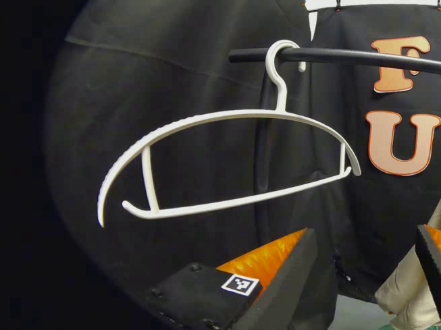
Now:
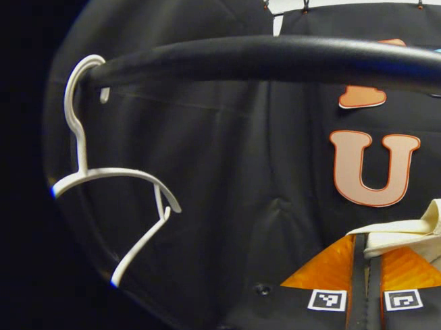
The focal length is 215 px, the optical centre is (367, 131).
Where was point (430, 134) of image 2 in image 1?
out of view
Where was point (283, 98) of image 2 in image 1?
[322, 84]
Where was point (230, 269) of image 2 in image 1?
[274, 234]
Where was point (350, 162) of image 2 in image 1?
[383, 137]
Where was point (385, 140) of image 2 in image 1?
[413, 119]
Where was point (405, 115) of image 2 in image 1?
[429, 98]
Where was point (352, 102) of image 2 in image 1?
[385, 88]
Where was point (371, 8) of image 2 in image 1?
[397, 8]
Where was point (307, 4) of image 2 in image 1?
[339, 2]
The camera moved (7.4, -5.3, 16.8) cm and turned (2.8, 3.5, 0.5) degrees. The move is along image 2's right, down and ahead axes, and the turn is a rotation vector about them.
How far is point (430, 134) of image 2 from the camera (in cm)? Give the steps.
Same point in image 1: out of view, so can't triangulate
Depth by eye ≈ 74.7 cm
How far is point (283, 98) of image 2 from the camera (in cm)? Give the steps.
Same point in image 1: (322, 84)
Lens distortion: too large to triangulate
Depth by eye ≈ 87.0 cm
